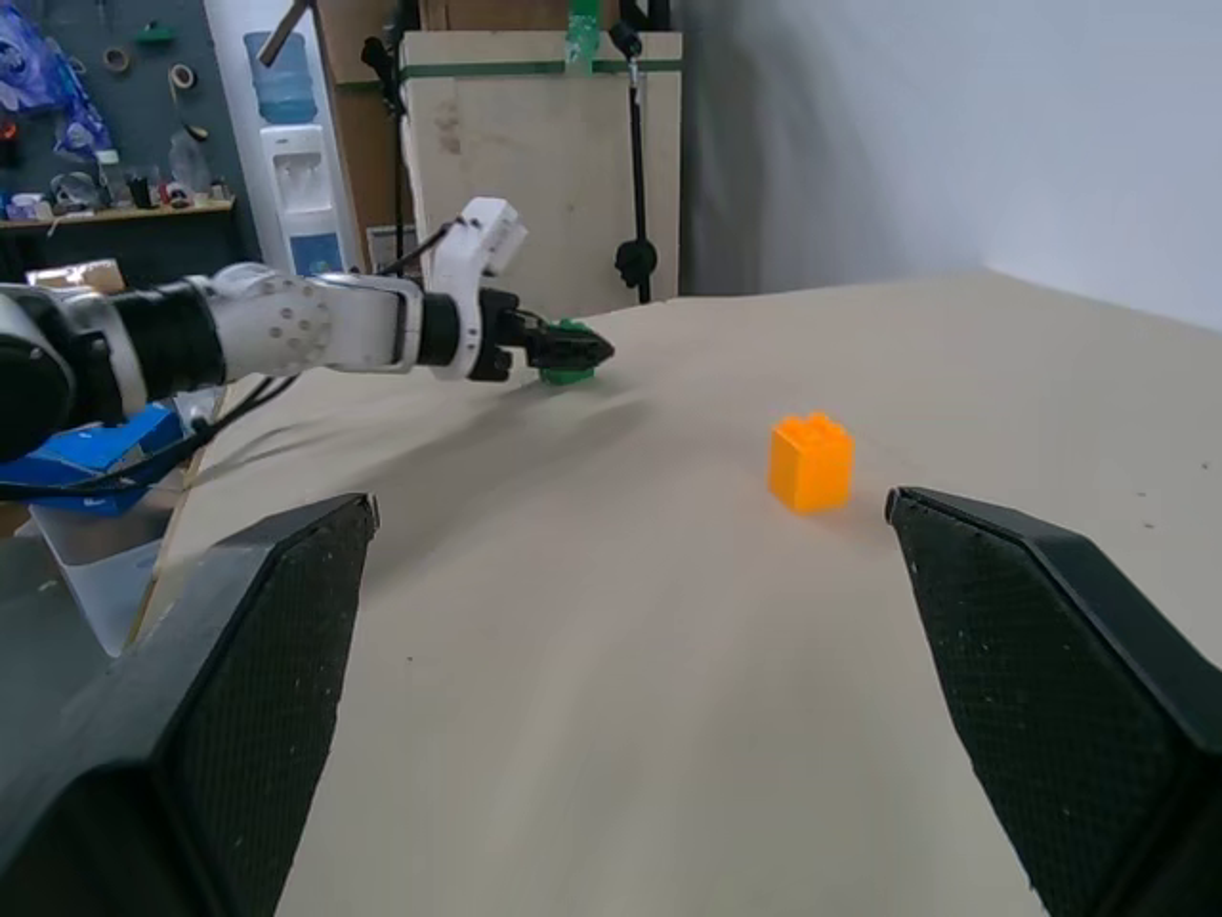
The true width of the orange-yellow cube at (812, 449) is 0.041 metres.
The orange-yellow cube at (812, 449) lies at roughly 0.368 metres from the camera.
